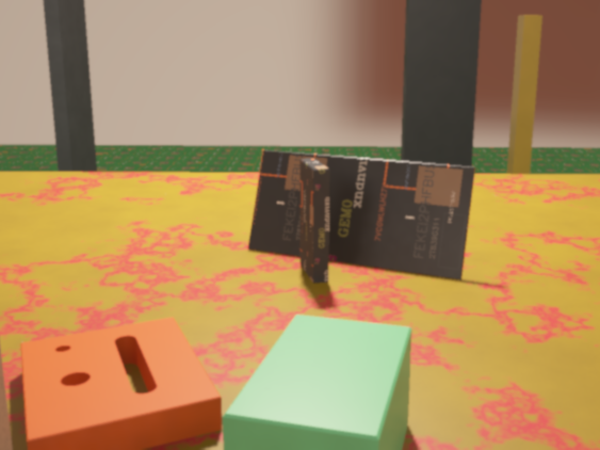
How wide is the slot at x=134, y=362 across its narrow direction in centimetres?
1
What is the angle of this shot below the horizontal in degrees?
16
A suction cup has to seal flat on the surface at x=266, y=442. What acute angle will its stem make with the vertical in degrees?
90
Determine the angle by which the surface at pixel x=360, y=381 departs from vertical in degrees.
90
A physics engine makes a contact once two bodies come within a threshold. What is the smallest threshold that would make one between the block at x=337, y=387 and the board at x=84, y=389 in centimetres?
3
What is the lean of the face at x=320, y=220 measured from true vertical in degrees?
0
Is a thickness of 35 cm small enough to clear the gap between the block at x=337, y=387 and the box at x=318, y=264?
No
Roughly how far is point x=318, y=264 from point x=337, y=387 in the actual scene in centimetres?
23
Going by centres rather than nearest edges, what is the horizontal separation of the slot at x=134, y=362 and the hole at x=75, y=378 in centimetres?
3
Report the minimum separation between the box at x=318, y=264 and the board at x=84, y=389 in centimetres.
12
